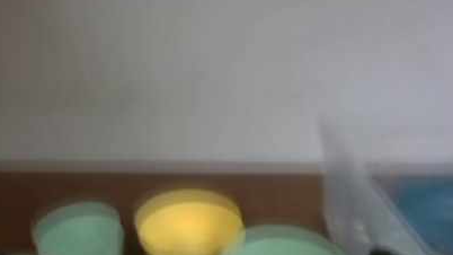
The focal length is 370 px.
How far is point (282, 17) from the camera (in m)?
0.560
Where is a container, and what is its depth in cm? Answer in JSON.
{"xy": [77, 234], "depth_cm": 37.3}
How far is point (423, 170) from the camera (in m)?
0.619
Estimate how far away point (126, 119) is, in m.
0.642
